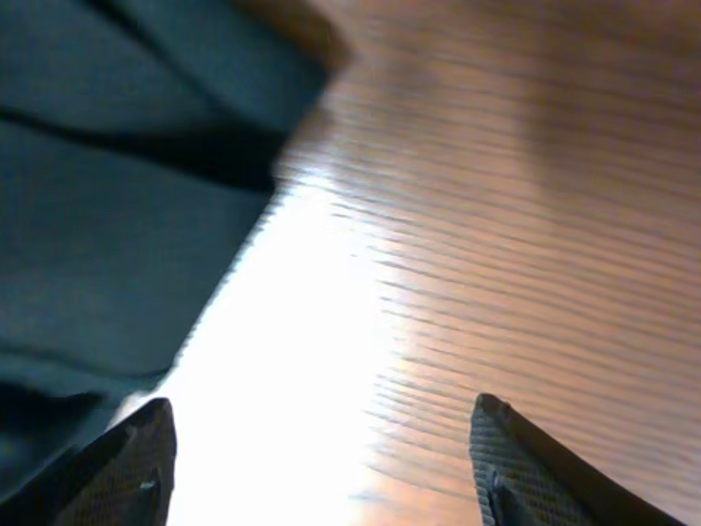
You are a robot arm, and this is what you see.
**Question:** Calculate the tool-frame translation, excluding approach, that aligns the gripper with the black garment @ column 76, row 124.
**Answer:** left by 7.5 cm / up by 4.9 cm

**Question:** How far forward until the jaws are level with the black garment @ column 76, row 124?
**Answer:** ~7.6 cm

